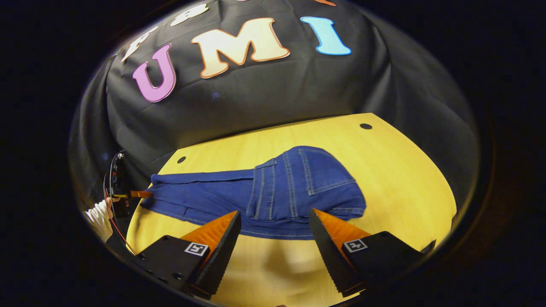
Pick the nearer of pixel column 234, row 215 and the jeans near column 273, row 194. pixel column 234, row 215
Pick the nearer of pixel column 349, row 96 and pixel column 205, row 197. pixel column 205, row 197
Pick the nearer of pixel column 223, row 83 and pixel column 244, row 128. pixel column 223, row 83
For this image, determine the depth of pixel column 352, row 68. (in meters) 0.425
